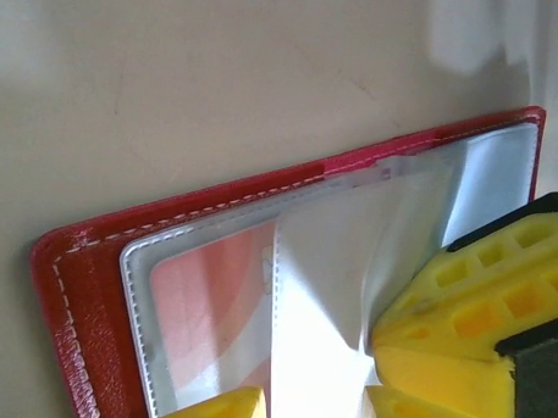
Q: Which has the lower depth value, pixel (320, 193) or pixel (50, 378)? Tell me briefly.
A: I'd say pixel (50, 378).
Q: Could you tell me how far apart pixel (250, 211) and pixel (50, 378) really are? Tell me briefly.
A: They're about 4.6 centimetres apart.
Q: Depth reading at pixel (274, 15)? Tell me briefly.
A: 9.0 centimetres.
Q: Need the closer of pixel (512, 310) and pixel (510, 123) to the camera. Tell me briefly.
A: Pretty sure it's pixel (512, 310).
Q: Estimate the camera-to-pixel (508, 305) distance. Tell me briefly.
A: Depth: 10.7 centimetres.
